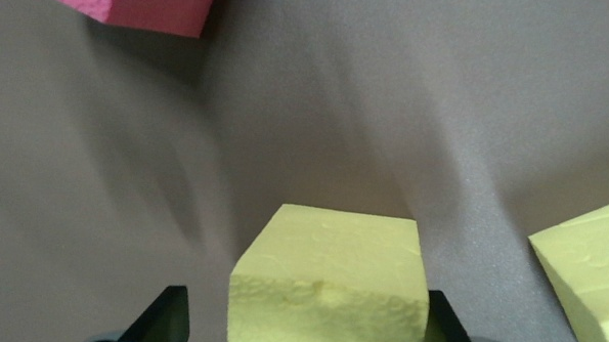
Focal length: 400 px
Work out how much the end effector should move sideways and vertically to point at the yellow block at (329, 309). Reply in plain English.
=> Just 0.010 metres to the right and 0.024 metres up.
